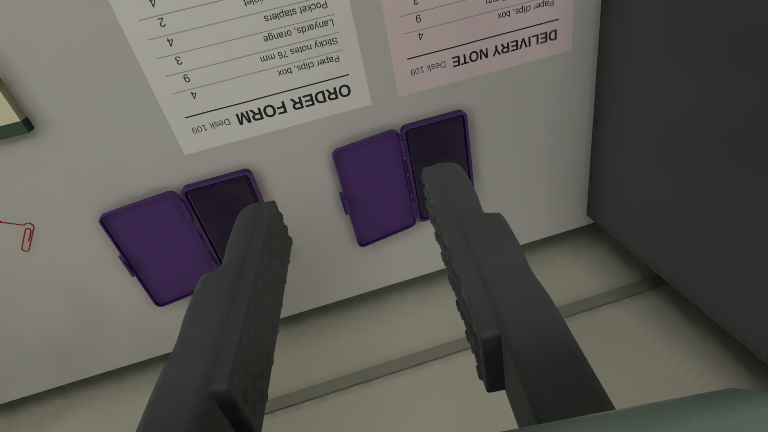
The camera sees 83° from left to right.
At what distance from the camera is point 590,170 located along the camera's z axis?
0.419 m

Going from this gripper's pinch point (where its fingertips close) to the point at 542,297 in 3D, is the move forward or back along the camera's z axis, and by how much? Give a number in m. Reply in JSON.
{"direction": "back", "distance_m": 0.063}

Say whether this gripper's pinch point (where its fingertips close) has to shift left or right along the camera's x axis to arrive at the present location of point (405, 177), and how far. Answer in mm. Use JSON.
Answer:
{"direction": "right", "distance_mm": 28}

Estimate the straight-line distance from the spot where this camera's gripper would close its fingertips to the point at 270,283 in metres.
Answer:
0.045

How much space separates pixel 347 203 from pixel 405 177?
0.057m

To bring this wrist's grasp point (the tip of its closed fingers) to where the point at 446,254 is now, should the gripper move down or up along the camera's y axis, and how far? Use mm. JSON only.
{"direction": "down", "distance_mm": 17}

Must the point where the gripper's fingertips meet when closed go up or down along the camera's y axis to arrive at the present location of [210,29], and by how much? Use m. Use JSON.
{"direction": "up", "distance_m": 0.115}

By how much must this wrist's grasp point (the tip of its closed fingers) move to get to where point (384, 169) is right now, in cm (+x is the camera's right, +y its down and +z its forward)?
(1.0, -2.9, 22.9)

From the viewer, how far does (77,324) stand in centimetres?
38.5

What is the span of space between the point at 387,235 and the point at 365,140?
9.5 centimetres

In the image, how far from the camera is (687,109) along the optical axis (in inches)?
11.39

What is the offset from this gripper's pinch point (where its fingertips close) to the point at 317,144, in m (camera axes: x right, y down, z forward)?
(-0.044, -0.048, 0.215)

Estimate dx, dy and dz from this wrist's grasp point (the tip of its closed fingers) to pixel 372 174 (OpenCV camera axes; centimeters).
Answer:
(0.0, -2.5, 22.7)

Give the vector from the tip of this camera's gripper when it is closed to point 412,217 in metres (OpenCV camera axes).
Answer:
(0.035, 0.011, 0.263)

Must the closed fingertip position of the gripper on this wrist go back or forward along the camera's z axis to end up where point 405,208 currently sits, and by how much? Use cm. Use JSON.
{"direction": "forward", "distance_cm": 25.5}

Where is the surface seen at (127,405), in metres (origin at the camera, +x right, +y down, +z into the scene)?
(-0.235, 0.173, 0.398)

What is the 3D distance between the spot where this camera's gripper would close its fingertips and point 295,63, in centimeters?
21.3

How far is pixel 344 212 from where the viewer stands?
0.386 m

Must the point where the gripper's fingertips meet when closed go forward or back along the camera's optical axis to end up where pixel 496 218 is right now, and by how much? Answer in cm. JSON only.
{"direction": "back", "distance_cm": 4.3}

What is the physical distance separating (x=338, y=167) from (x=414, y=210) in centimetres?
8.4
